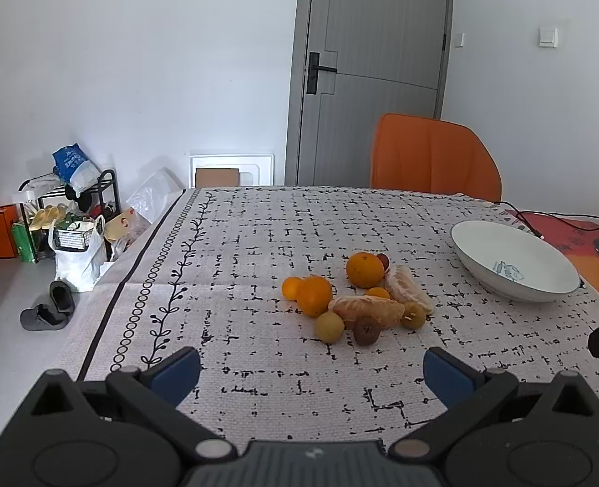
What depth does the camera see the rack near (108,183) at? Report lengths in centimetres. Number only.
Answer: 165.9
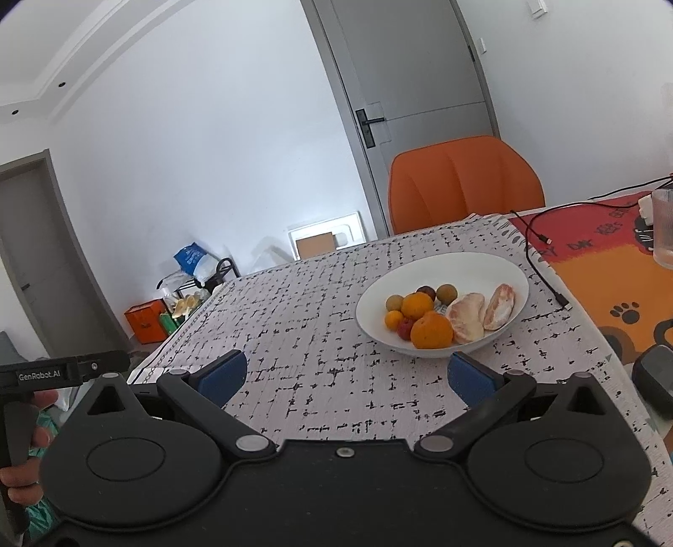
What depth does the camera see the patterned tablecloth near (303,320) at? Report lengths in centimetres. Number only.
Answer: 45.9
